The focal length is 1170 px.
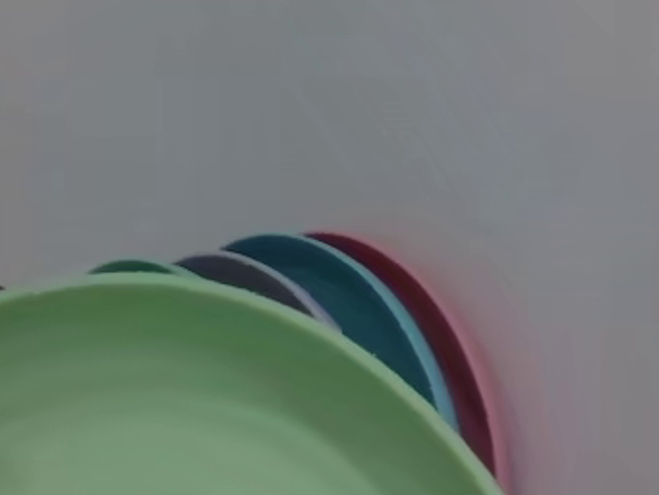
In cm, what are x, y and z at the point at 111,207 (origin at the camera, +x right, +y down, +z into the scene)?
(-11.5, -2.1, 61.1)

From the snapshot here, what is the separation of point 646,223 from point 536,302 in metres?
0.055

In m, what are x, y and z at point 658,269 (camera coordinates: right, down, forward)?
(0.119, 0.008, 0.433)

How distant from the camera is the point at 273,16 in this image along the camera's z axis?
1.747 feet

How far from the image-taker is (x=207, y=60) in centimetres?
56.1

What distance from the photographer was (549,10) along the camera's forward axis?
0.449 metres

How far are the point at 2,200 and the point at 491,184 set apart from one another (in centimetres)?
31.8

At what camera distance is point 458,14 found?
1.552 feet

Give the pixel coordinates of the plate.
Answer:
(186,480)

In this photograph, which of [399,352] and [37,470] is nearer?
[37,470]

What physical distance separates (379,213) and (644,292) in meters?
0.121

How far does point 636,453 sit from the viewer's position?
444 millimetres

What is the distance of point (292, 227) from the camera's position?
539mm

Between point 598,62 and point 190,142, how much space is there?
21.7 cm

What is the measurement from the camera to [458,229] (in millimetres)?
483

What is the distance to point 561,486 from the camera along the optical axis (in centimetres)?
46.4

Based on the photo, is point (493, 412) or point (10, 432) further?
point (493, 412)
